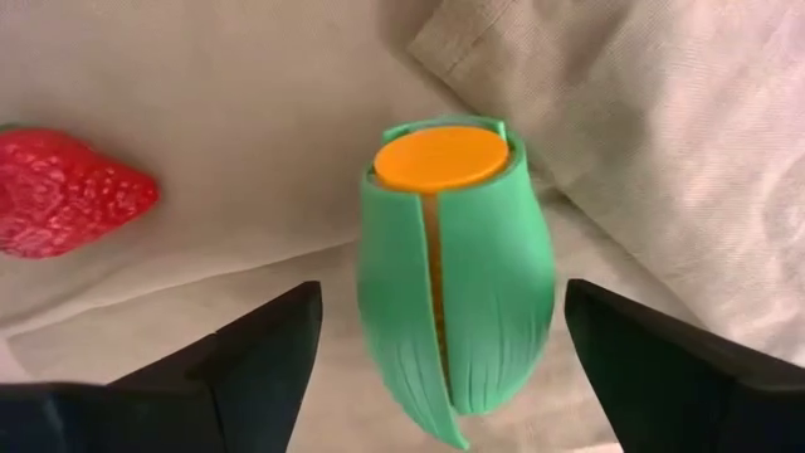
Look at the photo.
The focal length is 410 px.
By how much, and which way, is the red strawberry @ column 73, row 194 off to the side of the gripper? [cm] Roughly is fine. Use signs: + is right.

-9

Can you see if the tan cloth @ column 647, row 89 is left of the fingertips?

no

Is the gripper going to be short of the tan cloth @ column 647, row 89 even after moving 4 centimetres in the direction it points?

no

